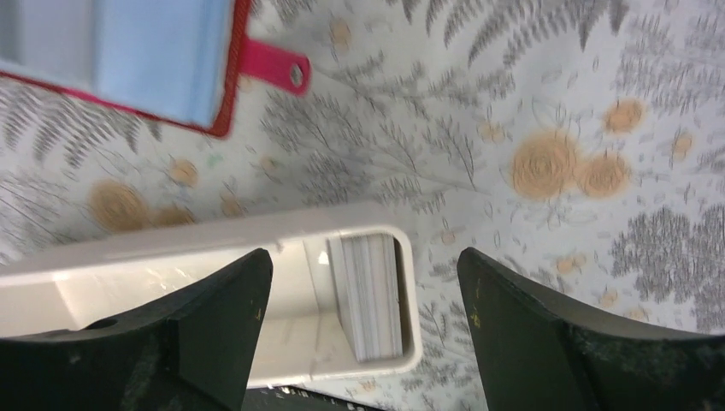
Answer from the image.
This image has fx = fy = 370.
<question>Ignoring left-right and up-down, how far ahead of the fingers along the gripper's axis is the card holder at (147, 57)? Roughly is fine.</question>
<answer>Approximately 120 mm.</answer>
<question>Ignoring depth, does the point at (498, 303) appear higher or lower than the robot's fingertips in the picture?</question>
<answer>The point at (498, 303) is lower in the picture.</answer>
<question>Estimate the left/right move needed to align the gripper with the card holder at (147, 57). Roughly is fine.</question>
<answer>Close to 125 mm left.</answer>
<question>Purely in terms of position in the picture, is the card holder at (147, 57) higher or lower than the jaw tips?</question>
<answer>In the picture, the card holder at (147, 57) appears higher than the jaw tips.</answer>
